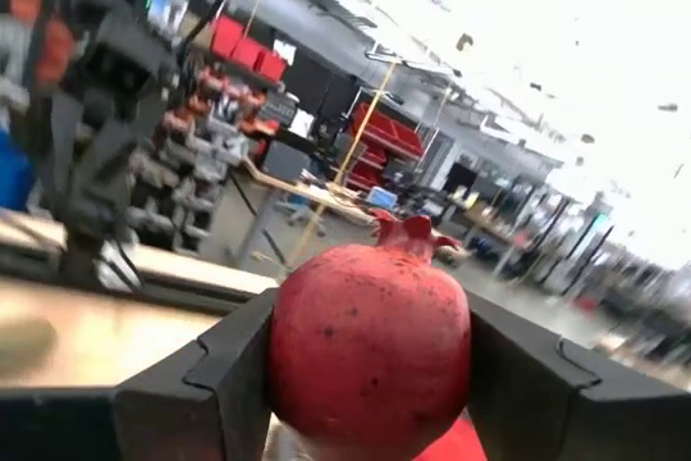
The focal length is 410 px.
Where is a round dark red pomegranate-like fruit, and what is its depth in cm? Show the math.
Location: (371, 346)
Opposite edges: (270, 334), (470, 334)
Span in the image = 470 - 270 = 200 px
True span ≈ 4.1 cm
Distance = focal length × true span / span in the image = 410 × 4.1 / 200 = 8.4 cm
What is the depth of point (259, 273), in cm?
293.3
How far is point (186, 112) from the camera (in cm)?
212.8
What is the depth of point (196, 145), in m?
2.161
